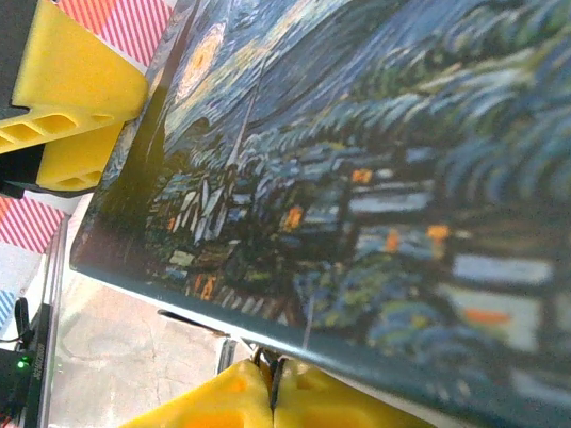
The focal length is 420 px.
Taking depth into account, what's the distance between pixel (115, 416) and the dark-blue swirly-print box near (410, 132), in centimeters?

25.0 centimeters.

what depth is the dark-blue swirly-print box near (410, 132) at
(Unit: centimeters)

4.4 centimeters.

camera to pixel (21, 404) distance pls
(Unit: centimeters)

35.5 centimeters.

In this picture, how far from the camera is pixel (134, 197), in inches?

4.1 inches.

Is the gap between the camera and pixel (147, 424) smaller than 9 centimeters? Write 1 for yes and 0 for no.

1

